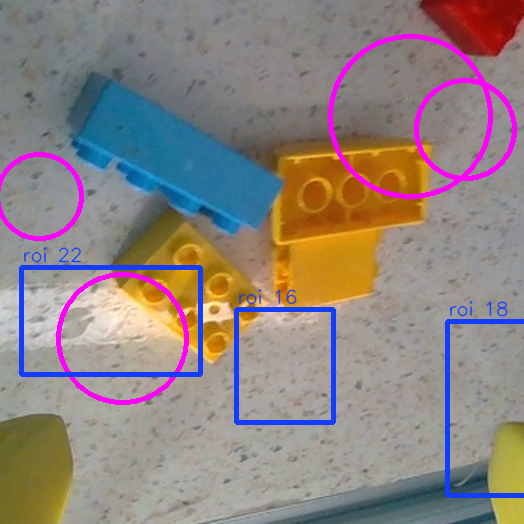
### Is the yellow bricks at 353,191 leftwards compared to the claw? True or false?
False.

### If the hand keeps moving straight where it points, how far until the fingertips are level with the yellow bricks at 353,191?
13.2 centimeters.

